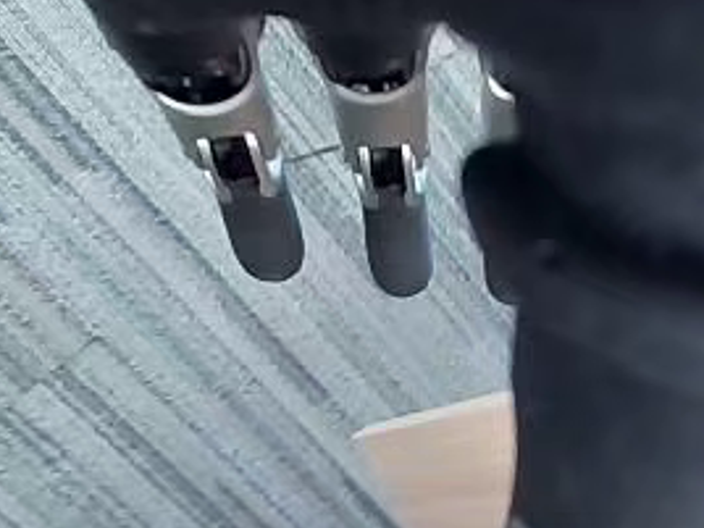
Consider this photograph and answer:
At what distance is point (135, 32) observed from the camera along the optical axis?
0.106 m

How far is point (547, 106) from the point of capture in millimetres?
56

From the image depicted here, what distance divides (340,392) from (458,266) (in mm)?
172

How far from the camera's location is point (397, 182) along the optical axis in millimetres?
179

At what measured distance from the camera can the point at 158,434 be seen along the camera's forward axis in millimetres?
600

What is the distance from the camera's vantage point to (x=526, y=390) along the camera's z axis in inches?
2.52

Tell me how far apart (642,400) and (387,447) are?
0.516 m

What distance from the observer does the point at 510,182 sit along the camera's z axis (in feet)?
0.198

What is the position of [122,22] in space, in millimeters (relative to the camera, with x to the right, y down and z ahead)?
(-22, -23, 93)

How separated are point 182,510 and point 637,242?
23.08 inches

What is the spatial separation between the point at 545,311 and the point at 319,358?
0.616 meters

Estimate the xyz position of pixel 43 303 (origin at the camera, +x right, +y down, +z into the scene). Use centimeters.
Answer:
(-20.6, 3.2, 59.8)

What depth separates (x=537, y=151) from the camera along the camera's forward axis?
0.058 m

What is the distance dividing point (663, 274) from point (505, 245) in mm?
13

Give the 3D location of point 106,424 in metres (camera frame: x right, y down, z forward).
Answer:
(-0.170, 0.115, 0.588)

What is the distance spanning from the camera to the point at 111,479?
0.579 m

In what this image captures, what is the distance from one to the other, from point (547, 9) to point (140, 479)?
1.911ft

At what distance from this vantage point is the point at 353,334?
68.5 cm
